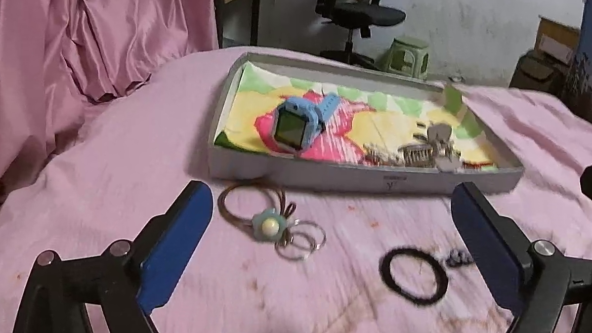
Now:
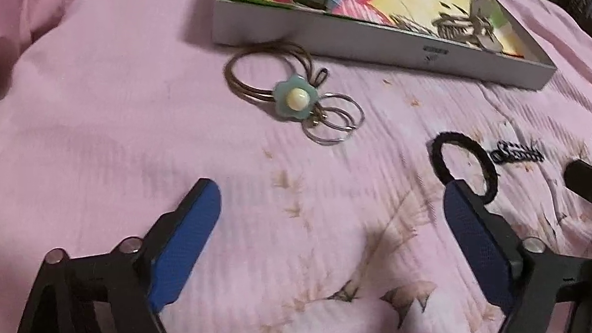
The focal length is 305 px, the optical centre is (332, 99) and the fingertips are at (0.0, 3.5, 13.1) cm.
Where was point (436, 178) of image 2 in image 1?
[382, 285]
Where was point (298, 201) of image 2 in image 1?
[264, 300]
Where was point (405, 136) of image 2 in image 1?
[359, 254]
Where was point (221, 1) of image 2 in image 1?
[213, 147]
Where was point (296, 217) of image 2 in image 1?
[261, 311]
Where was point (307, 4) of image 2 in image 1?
[286, 145]
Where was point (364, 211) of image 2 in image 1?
[316, 310]
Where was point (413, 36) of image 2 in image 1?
[372, 170]
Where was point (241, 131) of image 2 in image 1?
[226, 248]
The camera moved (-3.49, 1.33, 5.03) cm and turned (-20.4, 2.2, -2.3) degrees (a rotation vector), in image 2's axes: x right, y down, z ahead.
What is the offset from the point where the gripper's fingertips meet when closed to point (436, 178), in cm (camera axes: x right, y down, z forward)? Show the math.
Match in image 1: (382, 285)
Lens distortion: noticeable, but triangulation still works here
Corrected for the turn = (382, 285) rotated by (20.4, -2.2, 2.3) degrees = (360, 159)
Shift in x = 360 - 436 = -76 px
Pixels from centre = 360 - 332 = 28 px
Depth = (focal length * move right - pixels from centre * move ahead) / shift = (305 * (-3.49) - 28 * 5.03) / (-76) = (-1064.45 - 140.84) / (-76) = -1205.29 / (-76) = 15.9 cm
Right of the camera: about 5.7 cm
Down from the camera: about 4.4 cm
From the fingertips = (right, down, depth) - fingertips = (5.7, 4.4, 15.9) - (0.0, 3.5, 13.1) = (5.7, 0.9, 2.8) cm
If I closed now, would that point be between the fingertips? no
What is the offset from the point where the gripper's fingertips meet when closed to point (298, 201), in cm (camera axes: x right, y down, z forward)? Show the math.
Match in image 1: (264, 300)
Lens distortion: too large to triangulate
Depth: about 12.3 cm
Right of the camera: about -1.4 cm
Down from the camera: about 4.3 cm
From the fingertips = (right, down, depth) - fingertips = (-1.4, 4.3, 12.3) - (0.0, 3.5, 13.1) = (-1.4, 0.8, -0.8) cm
If I closed now, would that point be between the fingertips? yes
